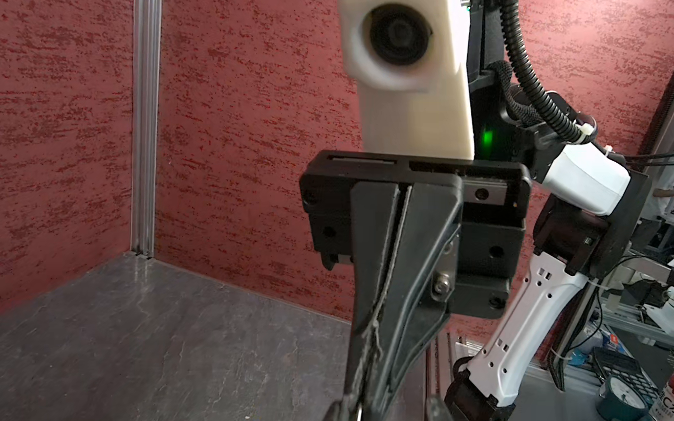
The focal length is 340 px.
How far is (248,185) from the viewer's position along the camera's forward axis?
82.4 cm

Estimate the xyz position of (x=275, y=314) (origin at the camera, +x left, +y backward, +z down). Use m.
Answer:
(0.125, -0.754, 0.206)

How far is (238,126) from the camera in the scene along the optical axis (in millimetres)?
791

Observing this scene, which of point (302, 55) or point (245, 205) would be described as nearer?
point (302, 55)

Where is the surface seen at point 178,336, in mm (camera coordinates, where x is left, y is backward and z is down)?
(273, -655, 210)

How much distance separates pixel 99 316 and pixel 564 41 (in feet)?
3.121

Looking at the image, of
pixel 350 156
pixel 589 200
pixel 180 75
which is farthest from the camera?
pixel 180 75

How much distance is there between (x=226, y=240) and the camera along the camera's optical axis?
88.1 centimetres

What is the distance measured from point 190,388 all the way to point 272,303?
24.6 cm

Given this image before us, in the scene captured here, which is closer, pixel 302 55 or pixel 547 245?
pixel 547 245

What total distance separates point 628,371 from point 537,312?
0.599 meters

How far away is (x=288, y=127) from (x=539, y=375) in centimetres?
75.5

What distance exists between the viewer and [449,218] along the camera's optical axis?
126 mm

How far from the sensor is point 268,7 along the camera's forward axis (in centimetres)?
70.8

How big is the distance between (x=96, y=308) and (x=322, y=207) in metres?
0.691

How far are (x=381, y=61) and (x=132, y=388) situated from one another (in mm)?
608

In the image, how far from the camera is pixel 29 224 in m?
0.666

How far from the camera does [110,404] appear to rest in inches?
20.49

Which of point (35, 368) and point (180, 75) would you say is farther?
point (180, 75)

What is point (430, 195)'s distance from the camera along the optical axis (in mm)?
133

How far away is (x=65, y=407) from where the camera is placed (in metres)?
0.510

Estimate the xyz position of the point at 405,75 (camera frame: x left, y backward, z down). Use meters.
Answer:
(-0.023, -0.114, -0.042)

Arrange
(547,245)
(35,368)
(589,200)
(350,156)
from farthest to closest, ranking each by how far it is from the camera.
1. (35,368)
2. (547,245)
3. (589,200)
4. (350,156)
